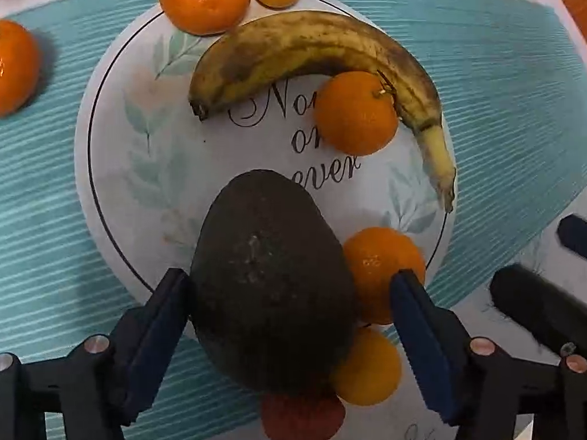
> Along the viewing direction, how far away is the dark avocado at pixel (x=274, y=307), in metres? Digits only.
0.093
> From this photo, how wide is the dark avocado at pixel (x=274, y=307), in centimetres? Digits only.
4.9
